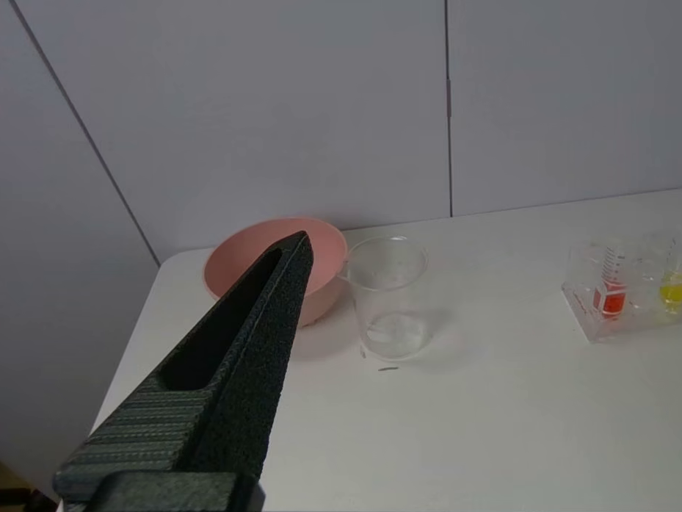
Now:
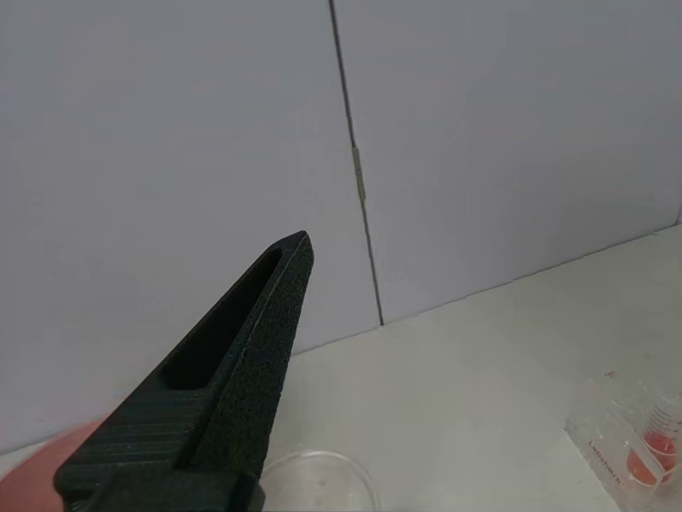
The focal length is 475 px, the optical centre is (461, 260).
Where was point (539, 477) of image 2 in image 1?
[536, 312]
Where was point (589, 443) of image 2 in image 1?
[574, 295]
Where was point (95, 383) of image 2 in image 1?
[271, 209]
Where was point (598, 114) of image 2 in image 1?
[627, 78]
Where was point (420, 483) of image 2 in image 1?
[456, 301]
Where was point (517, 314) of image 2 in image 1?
[548, 223]
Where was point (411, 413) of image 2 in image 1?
[459, 266]
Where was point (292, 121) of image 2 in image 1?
[412, 53]
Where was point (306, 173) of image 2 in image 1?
[416, 90]
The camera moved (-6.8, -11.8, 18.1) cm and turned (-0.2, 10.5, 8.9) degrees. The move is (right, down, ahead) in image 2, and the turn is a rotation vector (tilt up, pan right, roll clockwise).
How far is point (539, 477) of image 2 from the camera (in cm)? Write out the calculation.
Same point in image 1: (536, 312)
Lens distortion: small
With the camera's turn undone = (536, 312) rotated by (0.2, -10.5, -8.9) degrees = (456, 304)
Disparity in y = 304 - 477 = -173 px
Pixels from centre = 304 - 260 = 44 px
Depth = (focal length · move down - pixels from centre · move ahead) / disparity = (475 · (-11.8) - 44 · 18.1) / (-173) = (-5605 - 796.4) / (-173) = -6401.4 / (-173) = 37.0 cm
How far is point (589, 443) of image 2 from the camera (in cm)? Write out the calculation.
Same point in image 1: (574, 295)
Lens distortion: small
With the camera's turn undone = (574, 295) rotated by (0.2, -10.5, -8.9) degrees = (489, 282)
Disparity in y = 282 - 443 = -161 px
Pixels from centre = 282 - 260 = 22 px
Depth = (focal length · move down - pixels from centre · move ahead) / disparity = (475 · (-11.8) - 22 · 18.1) / (-161) = (-5605 - 398.2) / (-161) = -6003.2 / (-161) = 37.3 cm
